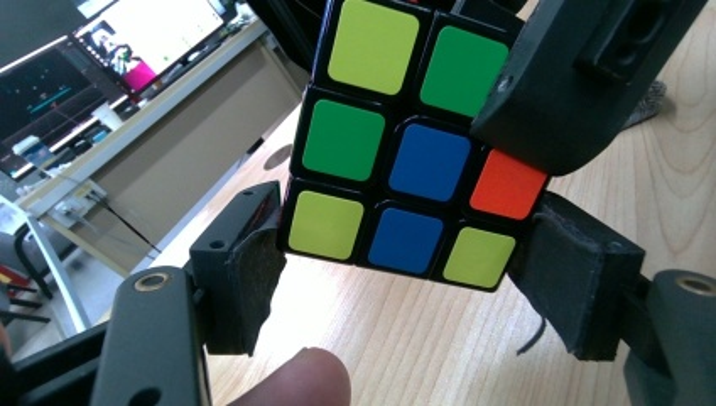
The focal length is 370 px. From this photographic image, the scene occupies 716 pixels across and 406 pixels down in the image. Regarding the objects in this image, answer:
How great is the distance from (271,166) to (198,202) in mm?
1274

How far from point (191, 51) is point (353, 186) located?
216.4 centimetres

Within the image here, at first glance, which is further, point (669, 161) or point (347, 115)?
point (669, 161)

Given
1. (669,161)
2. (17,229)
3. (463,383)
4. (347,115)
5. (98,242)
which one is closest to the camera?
(347,115)

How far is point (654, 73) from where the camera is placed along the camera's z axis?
0.206 feet

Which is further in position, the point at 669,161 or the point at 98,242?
the point at 98,242

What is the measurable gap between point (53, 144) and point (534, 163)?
71.36 inches

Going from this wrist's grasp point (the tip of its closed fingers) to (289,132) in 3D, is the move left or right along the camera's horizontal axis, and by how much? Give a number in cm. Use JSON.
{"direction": "left", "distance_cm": 10.5}

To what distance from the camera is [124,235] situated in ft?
4.475

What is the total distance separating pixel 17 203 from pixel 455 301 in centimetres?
151.4

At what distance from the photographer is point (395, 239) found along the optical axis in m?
0.097

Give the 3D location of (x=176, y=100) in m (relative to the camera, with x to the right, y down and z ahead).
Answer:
(-0.745, -0.421, 1.499)

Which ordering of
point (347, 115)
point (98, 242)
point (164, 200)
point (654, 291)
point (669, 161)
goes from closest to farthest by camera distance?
point (654, 291), point (347, 115), point (669, 161), point (98, 242), point (164, 200)

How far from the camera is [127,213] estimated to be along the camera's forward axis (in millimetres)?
1371

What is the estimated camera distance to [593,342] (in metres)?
0.071

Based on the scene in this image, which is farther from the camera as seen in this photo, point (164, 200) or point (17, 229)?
point (17, 229)

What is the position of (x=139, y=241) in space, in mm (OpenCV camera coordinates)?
(-841, 146, 1405)

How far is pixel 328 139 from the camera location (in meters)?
0.089

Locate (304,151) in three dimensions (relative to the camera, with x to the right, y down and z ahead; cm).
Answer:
(-1.3, -1.3, 9.1)

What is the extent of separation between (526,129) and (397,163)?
0.031m

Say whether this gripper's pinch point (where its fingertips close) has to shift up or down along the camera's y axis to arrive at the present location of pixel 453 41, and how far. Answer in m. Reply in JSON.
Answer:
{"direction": "up", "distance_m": 0.038}

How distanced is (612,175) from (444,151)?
0.146 m

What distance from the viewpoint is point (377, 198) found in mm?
95

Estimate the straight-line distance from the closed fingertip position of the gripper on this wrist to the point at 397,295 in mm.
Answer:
105

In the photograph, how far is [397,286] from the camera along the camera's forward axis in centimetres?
20.9

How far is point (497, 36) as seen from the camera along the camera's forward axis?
0.080 m

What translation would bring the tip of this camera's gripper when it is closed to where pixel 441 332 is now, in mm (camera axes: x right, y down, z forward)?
(30, 59, 62)
